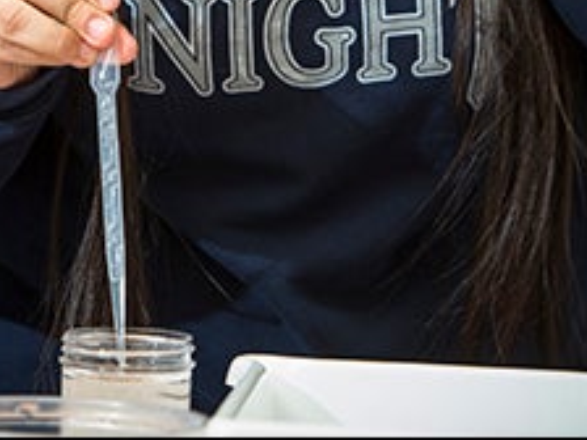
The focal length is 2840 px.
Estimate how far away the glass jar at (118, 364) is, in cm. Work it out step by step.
Endpoints: (60, 359), (193, 370)
Real size ≈ 5.2 cm
Size in the image = √((193 − 60)² + (370 − 359)²) = 133 px
Distance from the camera = focal length × real size / size in the image = 2840 × 5.2 / 133 = 111.0 cm
